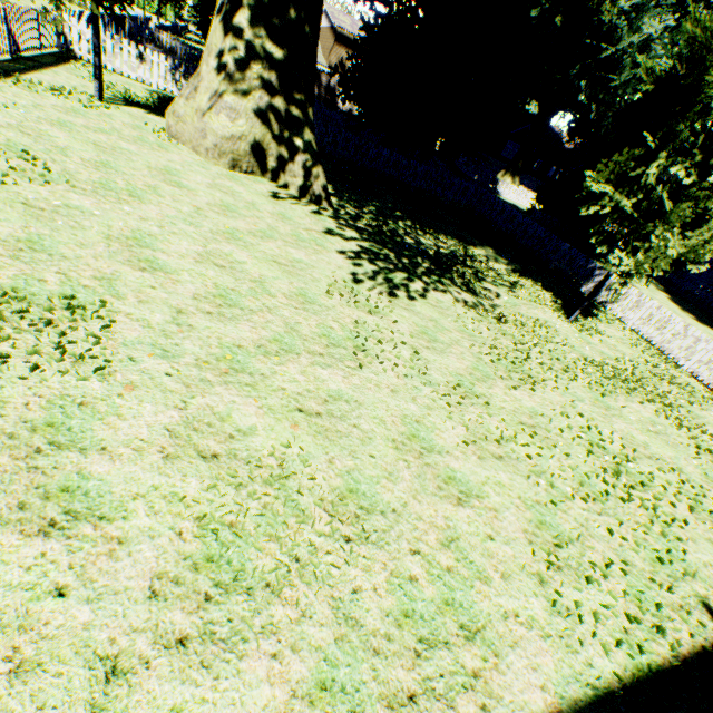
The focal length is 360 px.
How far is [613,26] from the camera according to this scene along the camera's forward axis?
106ft

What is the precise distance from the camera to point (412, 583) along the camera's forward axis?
3402 mm

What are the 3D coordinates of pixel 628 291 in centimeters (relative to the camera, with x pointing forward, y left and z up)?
(1448, -1107, 265)

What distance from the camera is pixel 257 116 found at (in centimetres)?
1018

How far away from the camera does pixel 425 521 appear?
3969 millimetres

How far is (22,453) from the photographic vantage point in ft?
9.89

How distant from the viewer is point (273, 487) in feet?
11.9

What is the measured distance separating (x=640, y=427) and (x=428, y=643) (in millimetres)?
7464

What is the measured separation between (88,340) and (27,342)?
0.53m

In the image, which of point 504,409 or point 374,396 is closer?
point 374,396

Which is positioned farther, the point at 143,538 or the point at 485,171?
the point at 485,171

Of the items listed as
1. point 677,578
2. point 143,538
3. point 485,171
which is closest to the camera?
point 143,538

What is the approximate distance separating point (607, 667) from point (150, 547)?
4.43 meters

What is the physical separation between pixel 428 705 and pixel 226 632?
64.8 inches

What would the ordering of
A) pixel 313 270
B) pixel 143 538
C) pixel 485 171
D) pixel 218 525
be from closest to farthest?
pixel 143 538 → pixel 218 525 → pixel 313 270 → pixel 485 171

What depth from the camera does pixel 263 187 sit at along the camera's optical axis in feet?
35.3

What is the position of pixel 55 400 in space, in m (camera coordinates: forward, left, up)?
(3.46, 2.93, -0.43)

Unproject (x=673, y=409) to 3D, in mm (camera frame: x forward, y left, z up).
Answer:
(9359, -8321, -1389)

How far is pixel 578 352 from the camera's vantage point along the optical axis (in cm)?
1006

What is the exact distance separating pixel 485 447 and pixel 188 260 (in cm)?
580

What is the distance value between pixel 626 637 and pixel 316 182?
479 inches

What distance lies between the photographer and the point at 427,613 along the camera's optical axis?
10.6 ft
